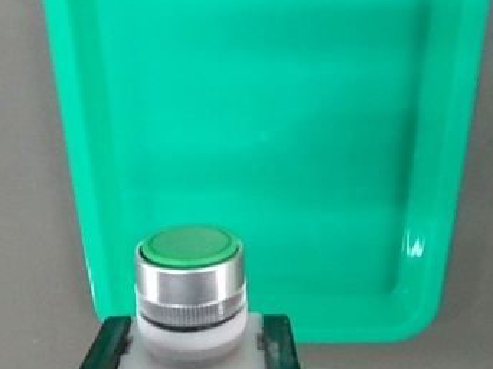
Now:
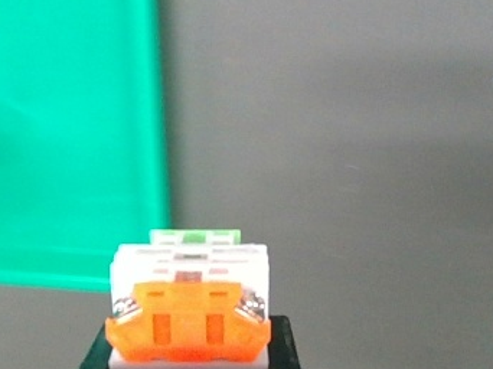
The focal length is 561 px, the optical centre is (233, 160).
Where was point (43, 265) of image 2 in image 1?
hidden
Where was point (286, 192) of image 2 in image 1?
out of view
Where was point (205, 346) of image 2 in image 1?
moved
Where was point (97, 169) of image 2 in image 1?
[353, 205]
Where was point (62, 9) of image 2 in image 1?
[344, 19]
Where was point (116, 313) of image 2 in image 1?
moved
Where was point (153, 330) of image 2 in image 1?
moved
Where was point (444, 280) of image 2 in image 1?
out of view
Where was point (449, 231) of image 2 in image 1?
out of view
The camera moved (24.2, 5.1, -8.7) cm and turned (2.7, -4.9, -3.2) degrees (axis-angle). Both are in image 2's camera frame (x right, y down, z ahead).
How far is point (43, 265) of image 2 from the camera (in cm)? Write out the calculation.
Match in image 1: hidden, so can't triangulate
Depth ≈ 52.0 cm
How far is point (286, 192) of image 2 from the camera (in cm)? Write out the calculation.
Match in image 1: out of view, so can't triangulate
Depth ≈ 47.9 cm
